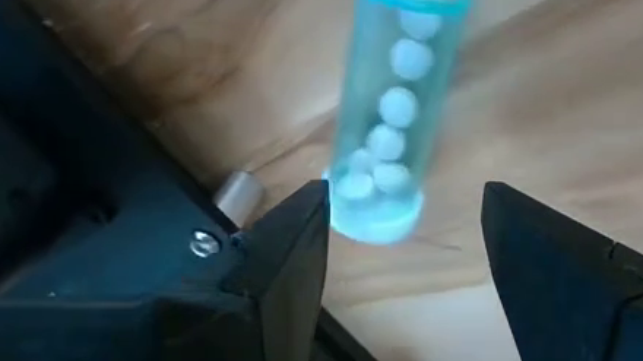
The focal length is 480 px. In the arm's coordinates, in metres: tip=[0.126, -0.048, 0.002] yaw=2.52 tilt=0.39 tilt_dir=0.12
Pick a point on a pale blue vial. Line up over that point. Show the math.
Pale blue vial: pixel (393, 103)
Going straight down, the gripper lands at: (431, 153)
Gap right in the picture ≈ -0.010 m
Gap up in the picture ≈ 0.016 m
Picture right, in the arm's axes = (cos(yaw), sin(yaw)) = (cos(2.52), sin(2.52)) = (-0.813, 0.582)
Picture up, in the arm's axes = (-sin(yaw), cos(yaw)) = (-0.582, -0.813)
Move = gap right × picture right + gap up × picture up = -0.010 × (-0.813, 0.582) + 0.016 × (-0.582, -0.813) = (-0.001, -0.019) m
Target = tip + move = (0.126, -0.048) + (-0.001, -0.019) = (0.125, -0.067) m
Distance to move = √((-0.001)² + (-0.019)²) = 0.019 m
Lined up to begin with (within 0.02 m)? 0.019 < 0.02, so yes
